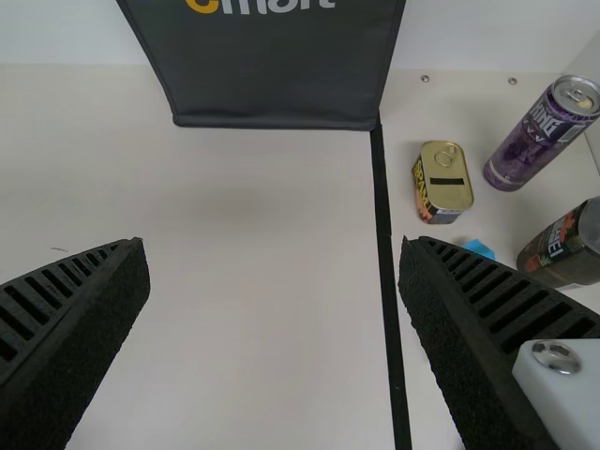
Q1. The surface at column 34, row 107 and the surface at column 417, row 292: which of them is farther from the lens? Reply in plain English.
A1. Of the surface at column 34, row 107 and the surface at column 417, row 292, the one with the larger depth is the surface at column 34, row 107.

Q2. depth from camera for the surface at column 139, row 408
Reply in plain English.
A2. The depth of the surface at column 139, row 408 is 38.7 cm.

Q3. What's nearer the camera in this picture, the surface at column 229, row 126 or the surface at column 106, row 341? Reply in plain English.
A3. The surface at column 229, row 126 and the surface at column 106, row 341 differ in depth, and the closer of them is the surface at column 106, row 341.

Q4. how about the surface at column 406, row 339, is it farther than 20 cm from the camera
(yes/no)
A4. yes

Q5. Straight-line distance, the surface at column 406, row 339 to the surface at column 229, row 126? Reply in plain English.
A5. The distance of the surface at column 406, row 339 from the surface at column 229, row 126 is about 37.4 cm.

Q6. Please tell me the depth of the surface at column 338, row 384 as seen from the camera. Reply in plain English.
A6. In camera coordinates, the surface at column 338, row 384 has a depth of 39.9 cm.

